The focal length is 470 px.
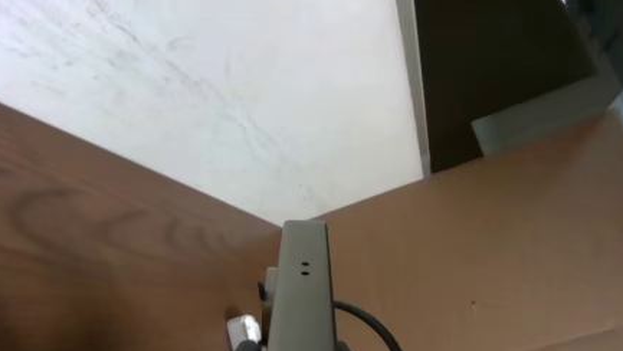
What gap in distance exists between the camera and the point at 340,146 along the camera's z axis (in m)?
0.75

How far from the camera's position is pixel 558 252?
3.090 ft

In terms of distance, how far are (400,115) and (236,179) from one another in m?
0.27

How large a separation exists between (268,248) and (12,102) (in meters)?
0.66

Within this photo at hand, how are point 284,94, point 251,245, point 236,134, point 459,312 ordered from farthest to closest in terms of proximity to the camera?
point 459,312
point 251,245
point 236,134
point 284,94

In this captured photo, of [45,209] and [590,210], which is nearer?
[45,209]

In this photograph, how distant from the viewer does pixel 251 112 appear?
1.842 ft

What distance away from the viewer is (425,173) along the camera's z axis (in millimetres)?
1047

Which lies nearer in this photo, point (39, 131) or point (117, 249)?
point (39, 131)

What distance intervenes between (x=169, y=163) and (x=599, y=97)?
879mm

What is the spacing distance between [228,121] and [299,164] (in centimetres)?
22.9

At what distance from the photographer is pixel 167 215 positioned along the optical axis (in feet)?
2.05

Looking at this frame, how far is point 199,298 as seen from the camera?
0.63 meters

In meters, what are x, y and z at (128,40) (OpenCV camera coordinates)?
(-0.152, -0.112, 0.389)

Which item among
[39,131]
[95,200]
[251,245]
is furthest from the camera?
[251,245]

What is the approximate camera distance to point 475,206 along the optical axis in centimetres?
102.1

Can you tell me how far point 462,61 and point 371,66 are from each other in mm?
226

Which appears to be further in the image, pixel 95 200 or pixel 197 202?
pixel 197 202

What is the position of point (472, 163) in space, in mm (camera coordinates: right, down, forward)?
(356, -26, 1050)

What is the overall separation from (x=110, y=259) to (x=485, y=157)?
82.8 cm

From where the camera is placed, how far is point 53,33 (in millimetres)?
356

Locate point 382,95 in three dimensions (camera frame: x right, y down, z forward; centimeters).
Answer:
(9.2, -10.4, 62.7)

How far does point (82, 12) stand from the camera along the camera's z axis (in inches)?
13.63
